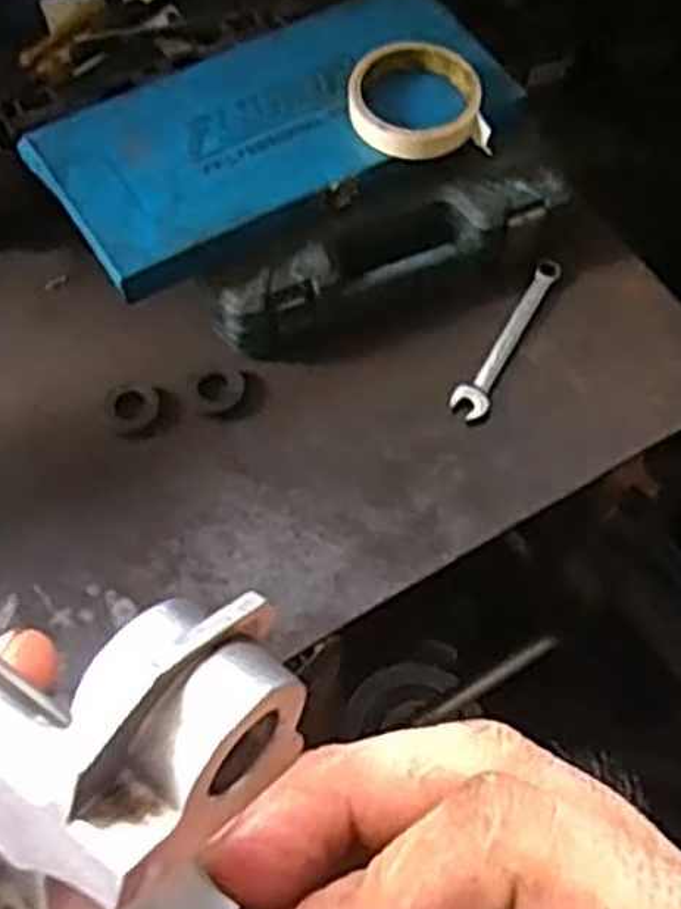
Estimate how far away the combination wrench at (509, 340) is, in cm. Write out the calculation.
Edge pixels: (549, 259), (464, 421)
Real span parallel to the image plane ≈ 12.8 cm
Span in the image = √((549 − 464)² + (421 − 259)²) = 183 px
Focal length ≈ 1030 px
Depth = focal length × real span / span in the image = 1030 × 12.8 / 183 = 72.0 cm
